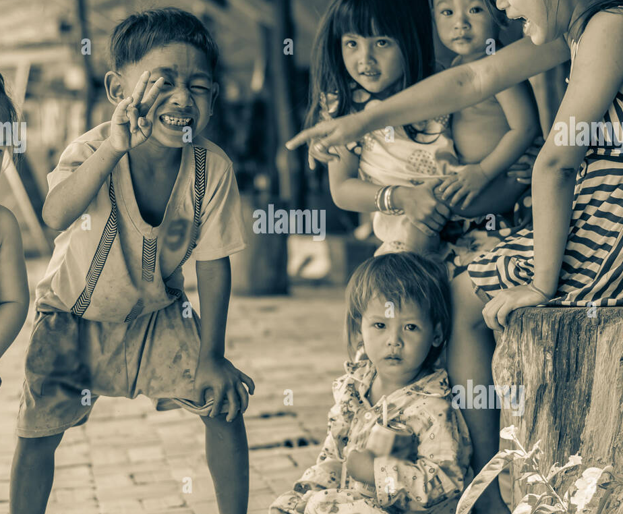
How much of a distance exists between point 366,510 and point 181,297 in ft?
2.38

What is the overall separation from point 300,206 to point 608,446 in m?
6.32

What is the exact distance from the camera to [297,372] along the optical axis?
16.9 feet

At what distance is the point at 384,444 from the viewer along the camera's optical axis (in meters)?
2.30

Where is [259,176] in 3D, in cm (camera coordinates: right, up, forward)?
(-56, 88, 1032)

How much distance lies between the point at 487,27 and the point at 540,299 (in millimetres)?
877

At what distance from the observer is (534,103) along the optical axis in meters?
2.62

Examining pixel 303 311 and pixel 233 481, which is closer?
pixel 233 481

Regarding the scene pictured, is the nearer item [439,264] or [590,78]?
[590,78]

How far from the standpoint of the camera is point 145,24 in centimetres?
224

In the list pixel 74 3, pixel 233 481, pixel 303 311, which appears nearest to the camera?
pixel 233 481

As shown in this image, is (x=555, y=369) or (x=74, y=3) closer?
(x=555, y=369)

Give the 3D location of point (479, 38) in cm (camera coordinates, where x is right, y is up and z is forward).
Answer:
(47, 61, 263)

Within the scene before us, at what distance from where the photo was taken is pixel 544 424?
2149mm

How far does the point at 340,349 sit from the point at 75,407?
3524mm

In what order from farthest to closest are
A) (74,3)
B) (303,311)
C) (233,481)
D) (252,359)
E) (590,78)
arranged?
(74,3), (303,311), (252,359), (233,481), (590,78)

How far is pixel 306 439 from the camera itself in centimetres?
385

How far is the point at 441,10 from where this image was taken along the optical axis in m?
2.63

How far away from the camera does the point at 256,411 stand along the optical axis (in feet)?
14.2

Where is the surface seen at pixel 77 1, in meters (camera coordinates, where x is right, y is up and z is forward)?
(-2.96, 3.23, 11.84)

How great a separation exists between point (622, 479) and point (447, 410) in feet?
1.57

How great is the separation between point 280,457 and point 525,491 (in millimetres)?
1556

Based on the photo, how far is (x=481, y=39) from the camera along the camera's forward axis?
8.65 ft
